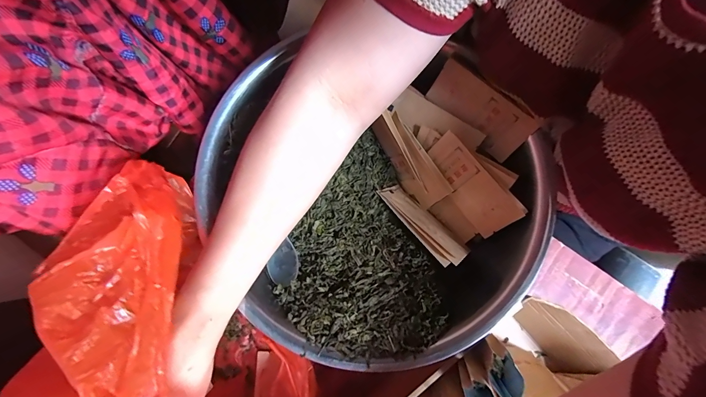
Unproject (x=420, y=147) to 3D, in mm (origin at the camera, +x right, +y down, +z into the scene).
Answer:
(74, -56, 352)

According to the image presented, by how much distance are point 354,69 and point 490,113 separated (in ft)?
0.551

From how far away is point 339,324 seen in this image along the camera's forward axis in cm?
29.3

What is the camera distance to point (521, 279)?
300 mm

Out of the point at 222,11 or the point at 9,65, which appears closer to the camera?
the point at 9,65

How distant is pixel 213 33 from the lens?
33.8cm

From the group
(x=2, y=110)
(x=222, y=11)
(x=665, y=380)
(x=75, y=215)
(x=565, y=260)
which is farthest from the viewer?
(x=565, y=260)

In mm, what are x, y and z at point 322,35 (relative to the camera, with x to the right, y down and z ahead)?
(-22, -118, 232)

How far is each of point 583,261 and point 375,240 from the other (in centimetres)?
26.8

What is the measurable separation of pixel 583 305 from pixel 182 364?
43.3 cm

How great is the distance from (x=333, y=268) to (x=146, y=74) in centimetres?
27.6

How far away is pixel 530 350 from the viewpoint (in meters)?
0.383

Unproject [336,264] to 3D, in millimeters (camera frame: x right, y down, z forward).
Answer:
(-18, 68, 331)

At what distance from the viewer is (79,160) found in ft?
0.914

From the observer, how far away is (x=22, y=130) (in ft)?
0.727

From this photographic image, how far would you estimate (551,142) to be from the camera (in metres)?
0.305

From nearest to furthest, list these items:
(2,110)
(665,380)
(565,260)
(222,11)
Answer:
(665,380) → (2,110) → (222,11) → (565,260)

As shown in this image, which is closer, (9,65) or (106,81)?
(9,65)

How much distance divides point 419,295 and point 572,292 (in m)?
0.214

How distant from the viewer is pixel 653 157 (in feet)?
0.649

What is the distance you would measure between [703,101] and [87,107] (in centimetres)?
45.1

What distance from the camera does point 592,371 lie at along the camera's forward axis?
0.342 m

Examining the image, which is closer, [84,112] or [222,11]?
[84,112]
